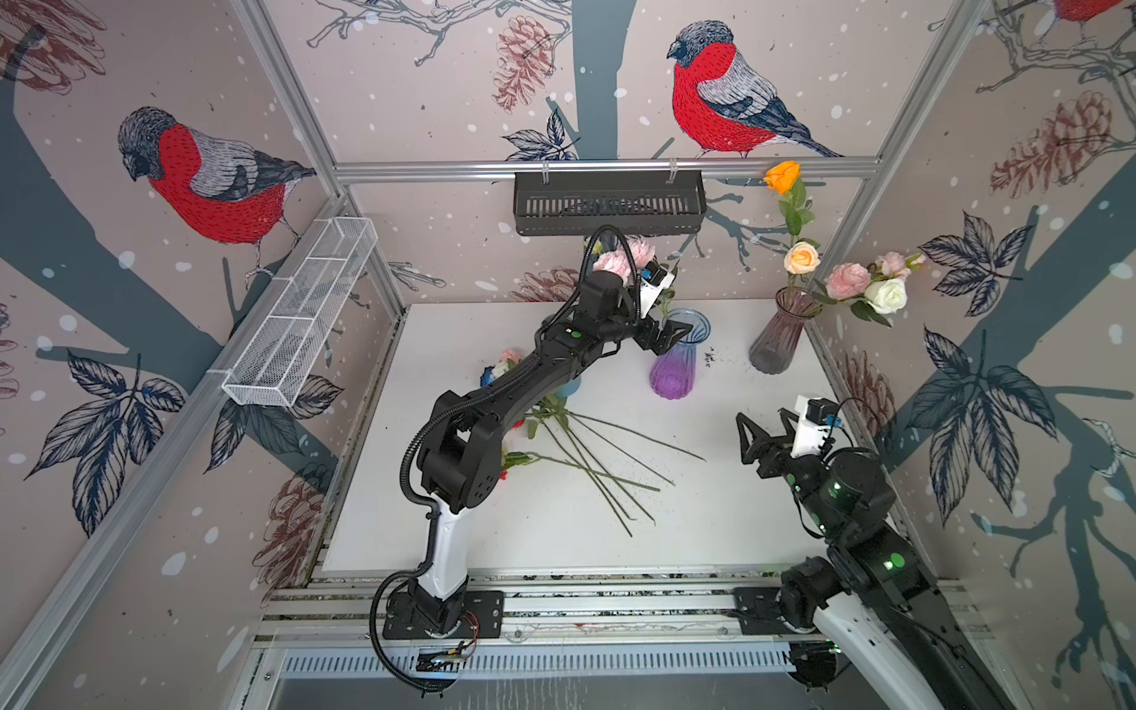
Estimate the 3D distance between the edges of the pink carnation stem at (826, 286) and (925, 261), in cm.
17.3
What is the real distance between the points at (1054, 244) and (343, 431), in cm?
133.7
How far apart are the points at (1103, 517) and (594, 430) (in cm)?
77.3
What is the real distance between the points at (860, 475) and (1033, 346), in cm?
37.9
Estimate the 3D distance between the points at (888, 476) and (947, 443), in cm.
20.4
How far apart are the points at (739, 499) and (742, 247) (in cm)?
65.8
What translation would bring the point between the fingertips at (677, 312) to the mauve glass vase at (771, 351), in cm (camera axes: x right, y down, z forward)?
28.5, 8.1, 23.0
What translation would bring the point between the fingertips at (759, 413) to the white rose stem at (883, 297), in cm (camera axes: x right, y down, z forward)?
16.9, -18.8, -5.4
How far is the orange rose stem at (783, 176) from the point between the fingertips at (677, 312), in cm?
38.4
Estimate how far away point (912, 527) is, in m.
0.887
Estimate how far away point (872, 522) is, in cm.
53.1
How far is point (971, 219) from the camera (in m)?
0.733
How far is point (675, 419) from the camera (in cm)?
101.1
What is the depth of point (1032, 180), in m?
0.631
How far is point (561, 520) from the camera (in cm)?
87.4
